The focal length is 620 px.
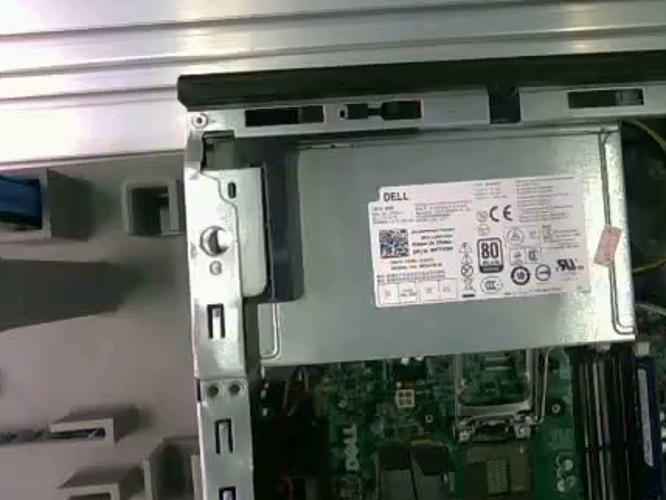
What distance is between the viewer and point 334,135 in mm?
216

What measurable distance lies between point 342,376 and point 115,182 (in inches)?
7.02

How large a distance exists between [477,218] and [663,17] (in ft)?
0.864

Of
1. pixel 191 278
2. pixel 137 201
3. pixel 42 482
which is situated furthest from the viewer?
pixel 42 482

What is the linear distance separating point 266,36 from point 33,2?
5.82 inches

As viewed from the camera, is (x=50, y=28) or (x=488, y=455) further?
(x=50, y=28)

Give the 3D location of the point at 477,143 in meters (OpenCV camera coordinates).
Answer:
(0.052, -0.038, 0.218)

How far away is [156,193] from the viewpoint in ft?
1.146

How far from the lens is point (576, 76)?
0.206 meters

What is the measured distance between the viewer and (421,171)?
21.9cm

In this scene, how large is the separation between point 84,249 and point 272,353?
206mm

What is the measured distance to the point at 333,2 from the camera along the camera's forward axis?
38.5 centimetres

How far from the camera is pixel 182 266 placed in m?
0.377

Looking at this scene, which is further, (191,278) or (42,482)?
(42,482)

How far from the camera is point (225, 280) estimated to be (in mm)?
208

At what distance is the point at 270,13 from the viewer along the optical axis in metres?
0.386

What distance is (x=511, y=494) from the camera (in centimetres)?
35.4

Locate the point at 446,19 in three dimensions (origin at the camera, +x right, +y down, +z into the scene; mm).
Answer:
(72, -146, 382)

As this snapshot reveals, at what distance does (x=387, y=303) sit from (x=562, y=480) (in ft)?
0.691

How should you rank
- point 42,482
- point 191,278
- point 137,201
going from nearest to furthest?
1. point 191,278
2. point 137,201
3. point 42,482

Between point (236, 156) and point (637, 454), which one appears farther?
point (637, 454)

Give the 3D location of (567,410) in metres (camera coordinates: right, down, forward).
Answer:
(0.137, 0.094, 0.354)
